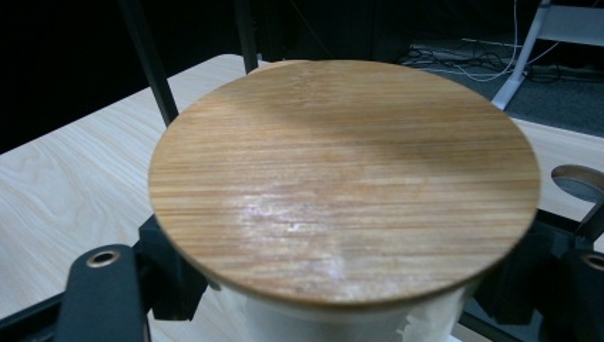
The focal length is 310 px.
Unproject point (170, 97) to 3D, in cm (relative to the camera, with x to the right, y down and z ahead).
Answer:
(-9.9, -5.5, 23.4)

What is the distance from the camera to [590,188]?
27.5 cm

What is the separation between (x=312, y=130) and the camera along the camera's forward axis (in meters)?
0.071

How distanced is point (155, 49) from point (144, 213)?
14.5cm

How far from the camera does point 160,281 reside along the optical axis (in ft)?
0.260

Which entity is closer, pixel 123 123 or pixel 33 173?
pixel 33 173

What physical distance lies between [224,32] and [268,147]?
62.28 inches

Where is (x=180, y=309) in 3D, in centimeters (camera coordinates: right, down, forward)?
(-3.2, 3.6, 8.0)

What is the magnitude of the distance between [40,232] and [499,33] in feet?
7.253

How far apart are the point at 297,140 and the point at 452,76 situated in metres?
1.975

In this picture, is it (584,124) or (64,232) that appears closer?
(64,232)

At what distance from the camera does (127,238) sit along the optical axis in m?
0.257

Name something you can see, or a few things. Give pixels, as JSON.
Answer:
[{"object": "lid", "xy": [342, 177]}]

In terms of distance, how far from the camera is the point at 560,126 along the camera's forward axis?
1.371m

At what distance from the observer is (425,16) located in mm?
1918

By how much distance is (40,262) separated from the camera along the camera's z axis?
24.5 centimetres

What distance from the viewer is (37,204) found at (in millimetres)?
298

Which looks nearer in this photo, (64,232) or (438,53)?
(64,232)
